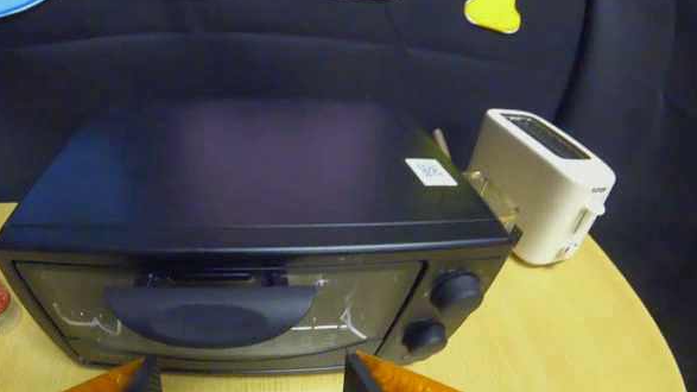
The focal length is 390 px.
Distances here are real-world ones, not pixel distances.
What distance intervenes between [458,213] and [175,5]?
1.680ft

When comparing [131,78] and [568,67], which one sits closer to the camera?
[131,78]

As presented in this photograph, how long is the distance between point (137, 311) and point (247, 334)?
6.0 cm

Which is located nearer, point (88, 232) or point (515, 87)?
point (88, 232)

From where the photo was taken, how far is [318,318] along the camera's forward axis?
9.32 inches

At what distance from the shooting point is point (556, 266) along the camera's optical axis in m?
0.485

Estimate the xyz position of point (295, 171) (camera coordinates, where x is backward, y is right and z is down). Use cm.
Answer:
(-25.9, -3.5, -1.9)

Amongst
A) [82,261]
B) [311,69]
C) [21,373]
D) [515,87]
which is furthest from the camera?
[515,87]

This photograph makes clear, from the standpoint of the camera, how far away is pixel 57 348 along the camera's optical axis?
0.264m

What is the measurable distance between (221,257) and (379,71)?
0.566m

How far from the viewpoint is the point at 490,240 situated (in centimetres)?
22.4

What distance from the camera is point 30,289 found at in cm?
17.3

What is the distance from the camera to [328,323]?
24.3 centimetres

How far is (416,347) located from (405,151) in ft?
0.558

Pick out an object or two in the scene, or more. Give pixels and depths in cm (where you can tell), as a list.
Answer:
- white toaster [544,201]: 44.8 cm
- broad dark handle [209,315]: 17.7 cm
- toaster oven [254,242]: 19.2 cm
- wooden table [585,360]

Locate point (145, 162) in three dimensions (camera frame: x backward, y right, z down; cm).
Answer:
(-24.5, -14.0, -2.9)

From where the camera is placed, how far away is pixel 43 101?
466 millimetres

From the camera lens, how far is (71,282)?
17.6 centimetres
